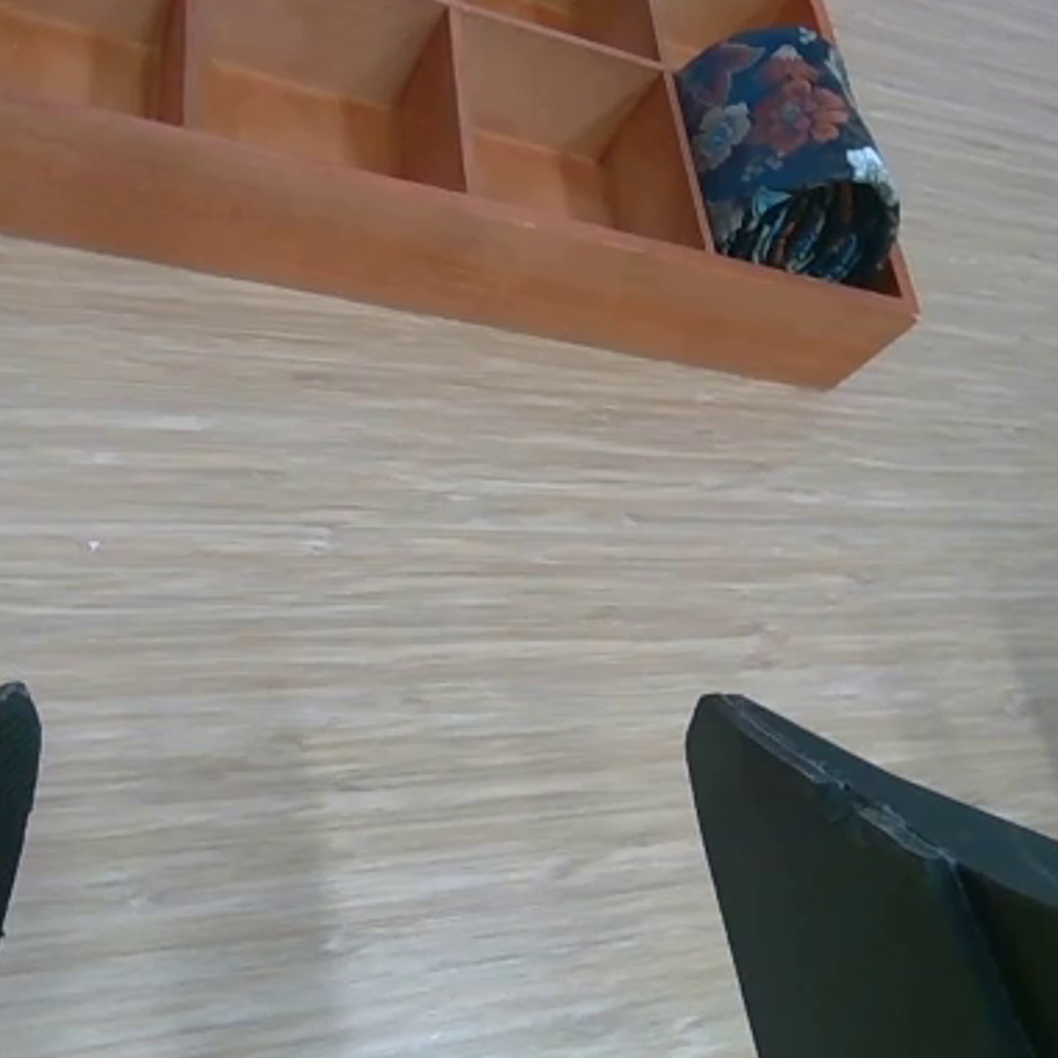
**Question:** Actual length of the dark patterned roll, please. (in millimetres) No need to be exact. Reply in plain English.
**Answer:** I make the dark patterned roll about 85 mm.

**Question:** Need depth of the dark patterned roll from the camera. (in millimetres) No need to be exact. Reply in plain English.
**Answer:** It's 342 mm away.

